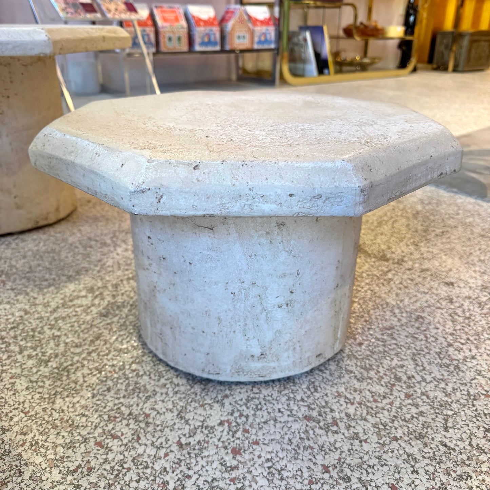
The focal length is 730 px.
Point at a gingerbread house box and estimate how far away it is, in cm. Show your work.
Position in the image: (171, 28)
Opposite edges: (165, 5), (177, 50)
Apparent size = √((177 − 165)² + (50 − 5)²) = 47 px
Physical size ≈ 23.2 cm
Distance from the camera = focal length × physical size / apparent size = 730 × 23.2 / 47 = 360.3 cm
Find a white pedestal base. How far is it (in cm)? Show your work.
Position in the image: (244, 291)
Opposite edges: (138, 291), (350, 291)
Apparent size = 350 − 138 = 212 px
Physical size ≈ 36.8 cm
Distance from the camera = focal length × physical size / apparent size = 730 × 36.8 / 212 = 126.7 cm
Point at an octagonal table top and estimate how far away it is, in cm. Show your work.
Position in the image: (247, 154)
Opposite edges: (32, 151), (458, 154)
Apparent size = √((458 − 32)² + (154 − 151)²) = 426 px
Physical size ≈ 67.0 cm
Distance from the camera = focal length × physical size / apparent size = 730 × 67.0 / 426 = 114.8 cm
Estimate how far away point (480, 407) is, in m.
1.257
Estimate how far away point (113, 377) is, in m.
1.328
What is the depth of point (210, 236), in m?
1.194
